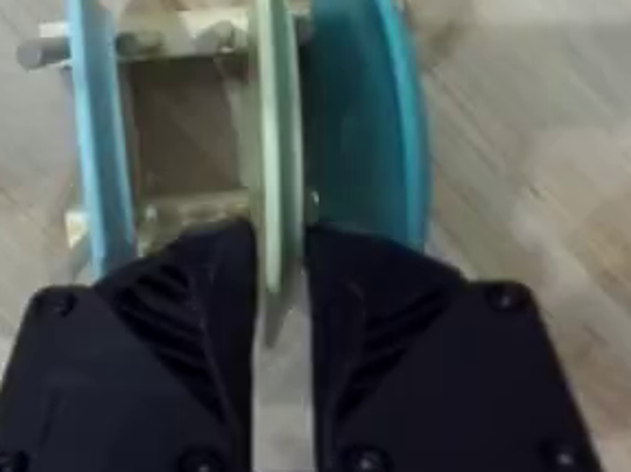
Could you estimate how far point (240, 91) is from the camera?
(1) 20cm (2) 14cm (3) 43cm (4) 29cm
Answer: (4)
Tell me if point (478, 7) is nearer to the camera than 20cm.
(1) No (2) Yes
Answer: (1)
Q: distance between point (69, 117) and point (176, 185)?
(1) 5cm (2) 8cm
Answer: (1)
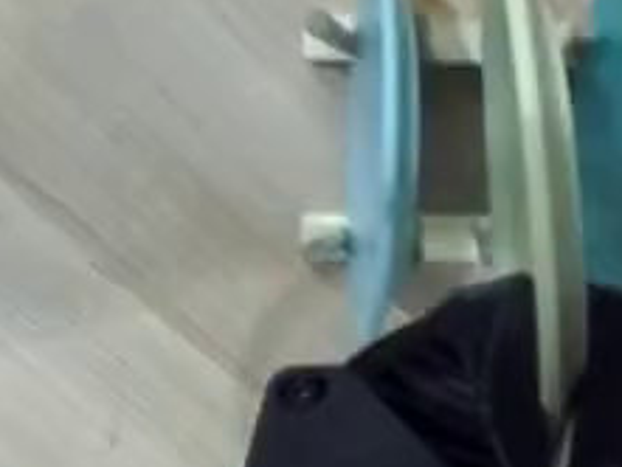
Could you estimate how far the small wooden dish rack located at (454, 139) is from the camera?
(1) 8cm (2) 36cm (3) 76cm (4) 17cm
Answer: (2)
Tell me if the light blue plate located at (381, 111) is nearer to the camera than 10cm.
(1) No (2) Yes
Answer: (1)
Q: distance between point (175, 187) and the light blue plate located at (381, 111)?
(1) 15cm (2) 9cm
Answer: (1)
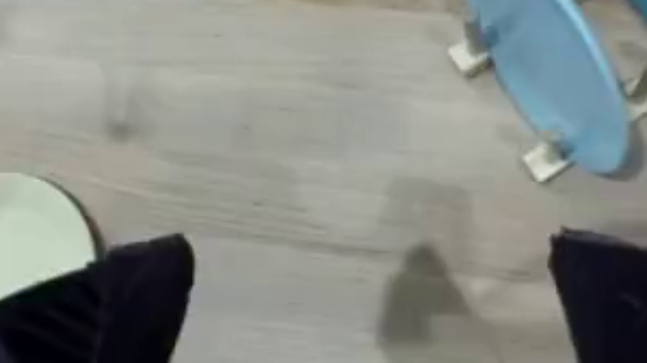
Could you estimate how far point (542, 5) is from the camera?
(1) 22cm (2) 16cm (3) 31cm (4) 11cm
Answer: (3)
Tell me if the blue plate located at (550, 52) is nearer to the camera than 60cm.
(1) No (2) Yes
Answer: (2)
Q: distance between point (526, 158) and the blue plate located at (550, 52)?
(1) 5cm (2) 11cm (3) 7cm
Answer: (3)
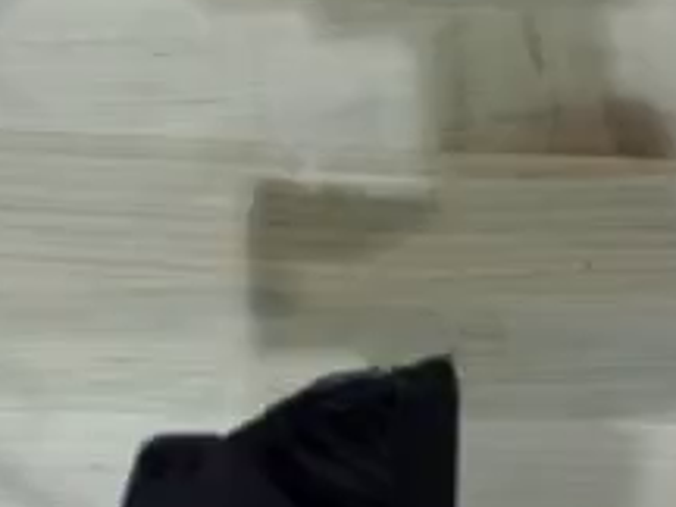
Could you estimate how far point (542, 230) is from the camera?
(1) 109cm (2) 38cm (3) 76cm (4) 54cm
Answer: (2)
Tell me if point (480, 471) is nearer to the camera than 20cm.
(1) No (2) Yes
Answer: (1)
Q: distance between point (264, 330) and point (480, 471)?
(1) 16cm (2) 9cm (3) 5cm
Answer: (2)
